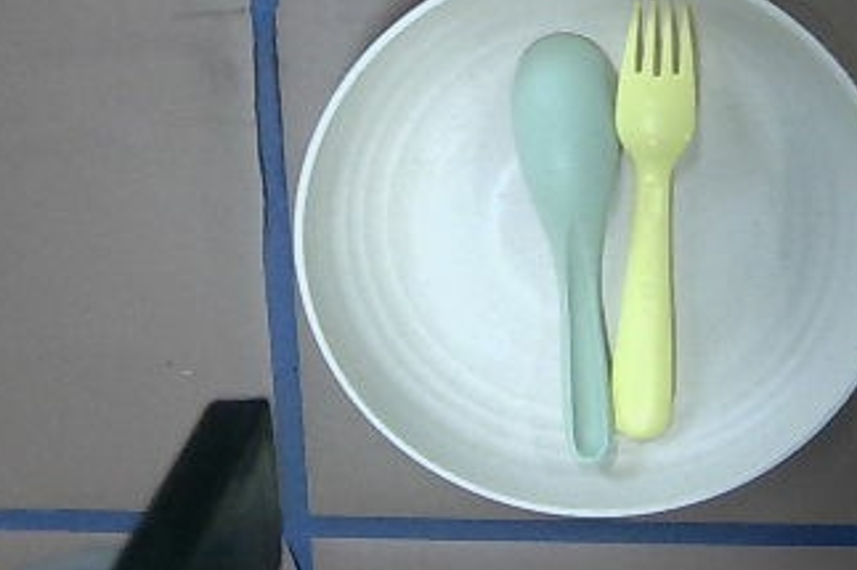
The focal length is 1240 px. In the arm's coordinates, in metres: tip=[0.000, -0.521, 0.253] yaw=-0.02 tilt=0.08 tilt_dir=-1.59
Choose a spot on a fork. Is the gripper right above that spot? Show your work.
Fork: pixel (656, 72)
Going straight down, the gripper lands at: (609, 24)
Offset right in the image: about 0.014 m
Offset up in the image: about -0.014 m
Image right, in the arm's axes = (cos(yaw), sin(yaw)) = (cos(-0.02), sin(-0.02)) = (1.000, -0.020)
Image up, in the arm's axes = (-sin(yaw), cos(yaw)) = (0.020, 1.000)
Move = offset right * image right + offset up * image up = 0.014 * (1.000, -0.020) + (-0.014) * (0.020, 1.000) = (0.014, -0.014) m
New position = tip + move = (0.000, -0.521) + (0.014, -0.014) = (0.014, -0.535) m
Length of the move = sqrt(0.014^2 + (-0.014)^2) = 0.01980 m
Lined up (within 0.02 m)? 0.01980 < 0.02, so yes
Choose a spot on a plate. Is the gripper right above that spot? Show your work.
Plate: pixel (420, 253)
Going straight down, the gripper lands at: (609, 24)
Offset right in the image: about -0.066 m
Offset up in the image: about -0.078 m
Image right, in the arm's axes = (cos(yaw), sin(yaw)) = (cos(-0.02), sin(-0.02)) = (1.000, -0.020)
Image up, in the arm's axes = (-sin(yaw), cos(yaw)) = (0.020, 1.000)
Move = offset right * image right + offset up * image up = -0.066 * (1.000, -0.020) + (-0.078) * (0.020, 1.000) = (-0.068, -0.077) m
New position = tip + move = (0.000, -0.521) + (-0.068, -0.077) = (-0.068, -0.598) m
Length of the move = sqrt((-0.068)^2 + (-0.077)^2) = 0.103 m
Lined up (within 0.02 m)? 0.103 >= 0.02, so no
